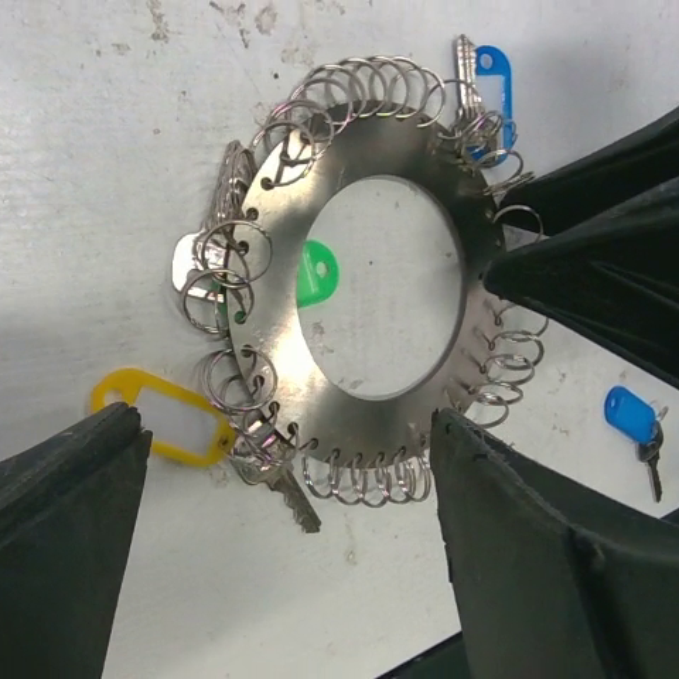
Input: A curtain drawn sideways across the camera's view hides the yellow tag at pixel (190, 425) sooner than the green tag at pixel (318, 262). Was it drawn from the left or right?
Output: Left
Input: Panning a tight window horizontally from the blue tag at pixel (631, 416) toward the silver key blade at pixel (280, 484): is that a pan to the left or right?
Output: Left
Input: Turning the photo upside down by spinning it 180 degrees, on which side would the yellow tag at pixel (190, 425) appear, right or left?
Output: Right
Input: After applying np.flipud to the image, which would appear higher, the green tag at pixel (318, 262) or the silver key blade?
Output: The silver key blade
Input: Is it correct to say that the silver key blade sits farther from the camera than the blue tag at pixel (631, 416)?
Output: No
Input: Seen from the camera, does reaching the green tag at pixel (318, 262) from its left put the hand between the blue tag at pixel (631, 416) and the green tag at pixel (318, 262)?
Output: No
